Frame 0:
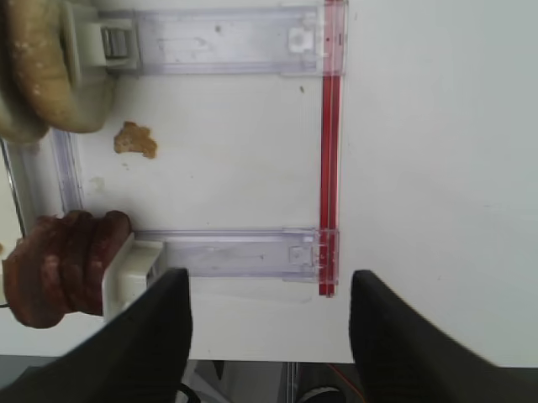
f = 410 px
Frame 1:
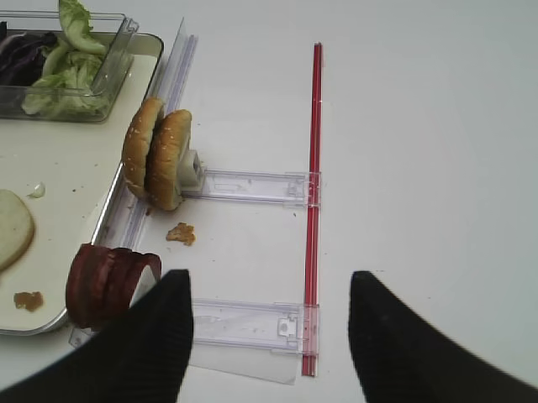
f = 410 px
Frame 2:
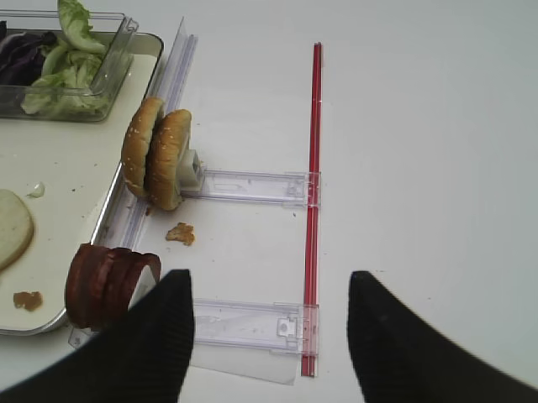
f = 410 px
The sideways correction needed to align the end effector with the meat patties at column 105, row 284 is 11.4 centimeters left.
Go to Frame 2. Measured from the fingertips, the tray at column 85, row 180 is 34.3 centimeters away.
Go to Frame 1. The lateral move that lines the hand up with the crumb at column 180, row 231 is 8.1 centimeters left.
